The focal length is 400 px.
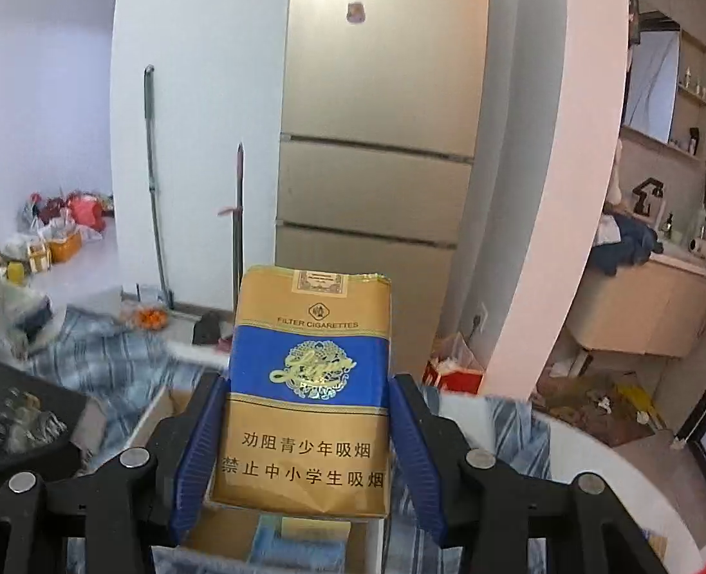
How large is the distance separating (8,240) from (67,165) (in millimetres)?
870

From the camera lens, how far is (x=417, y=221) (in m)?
1.071

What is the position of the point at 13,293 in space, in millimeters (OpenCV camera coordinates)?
(-554, 13, 473)

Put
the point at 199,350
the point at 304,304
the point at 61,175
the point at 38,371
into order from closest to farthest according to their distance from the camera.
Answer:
the point at 304,304 → the point at 38,371 → the point at 199,350 → the point at 61,175

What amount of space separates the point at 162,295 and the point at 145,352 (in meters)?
1.491

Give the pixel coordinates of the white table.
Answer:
(620, 482)

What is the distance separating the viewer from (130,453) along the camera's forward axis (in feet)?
0.232

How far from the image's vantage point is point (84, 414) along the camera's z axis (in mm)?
120

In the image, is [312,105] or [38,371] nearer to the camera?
[38,371]

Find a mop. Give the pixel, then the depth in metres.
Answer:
[153, 186], 1.566 metres

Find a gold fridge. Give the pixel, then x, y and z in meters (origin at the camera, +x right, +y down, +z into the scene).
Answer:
[381, 109], at (0.084, -0.453, 0.942)

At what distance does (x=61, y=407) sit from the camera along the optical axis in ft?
0.386

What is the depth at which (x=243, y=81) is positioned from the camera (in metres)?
1.370

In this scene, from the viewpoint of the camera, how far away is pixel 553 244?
115.0 cm

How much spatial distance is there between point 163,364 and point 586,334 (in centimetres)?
139.6

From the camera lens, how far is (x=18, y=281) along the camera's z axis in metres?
1.785

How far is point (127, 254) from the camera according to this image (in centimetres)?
173.9

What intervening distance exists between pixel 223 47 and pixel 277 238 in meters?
0.881

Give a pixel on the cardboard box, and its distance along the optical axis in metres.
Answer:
[221, 533], 0.293 metres

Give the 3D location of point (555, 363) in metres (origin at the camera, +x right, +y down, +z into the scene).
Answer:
(1.040, 0.386, 1.801)

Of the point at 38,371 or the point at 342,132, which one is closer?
the point at 38,371
